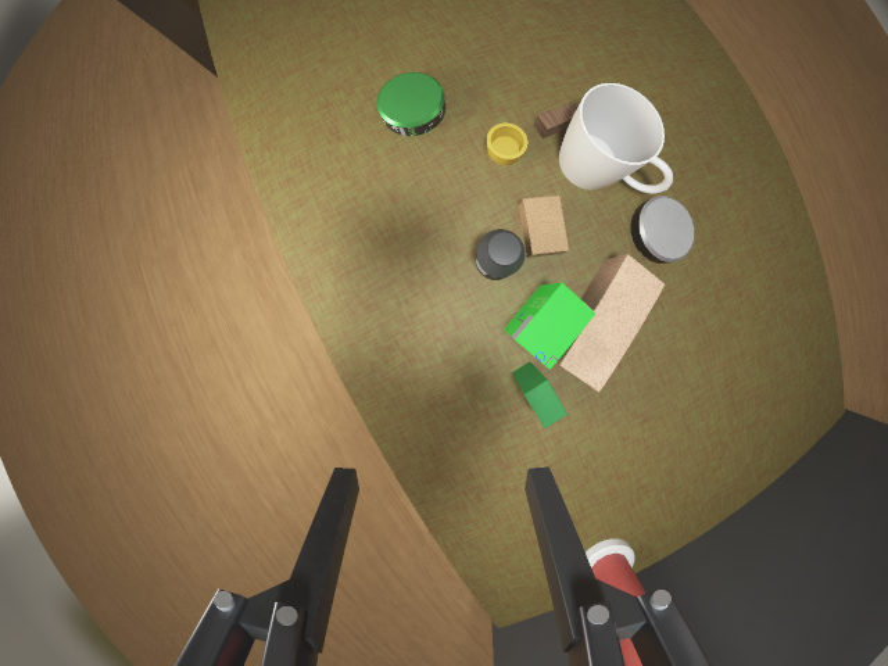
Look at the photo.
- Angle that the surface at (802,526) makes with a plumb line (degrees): 0
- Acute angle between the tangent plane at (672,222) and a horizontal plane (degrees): 0
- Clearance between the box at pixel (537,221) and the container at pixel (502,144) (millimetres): 52
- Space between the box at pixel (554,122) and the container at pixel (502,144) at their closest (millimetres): 28
